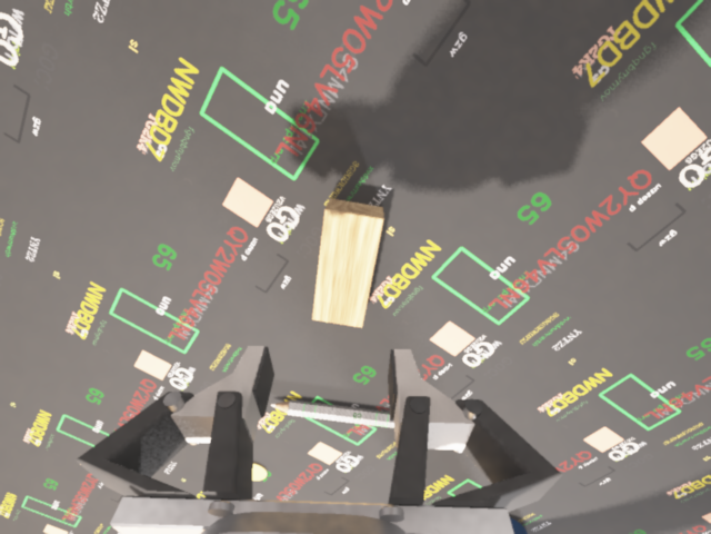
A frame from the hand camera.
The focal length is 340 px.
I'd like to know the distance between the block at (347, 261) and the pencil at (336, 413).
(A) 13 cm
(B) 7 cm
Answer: A
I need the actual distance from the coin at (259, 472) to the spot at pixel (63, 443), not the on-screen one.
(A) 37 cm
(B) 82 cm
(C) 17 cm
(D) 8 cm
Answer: C
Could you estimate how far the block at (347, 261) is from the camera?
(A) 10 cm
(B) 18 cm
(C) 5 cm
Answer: B
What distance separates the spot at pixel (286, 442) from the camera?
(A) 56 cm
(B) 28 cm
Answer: B
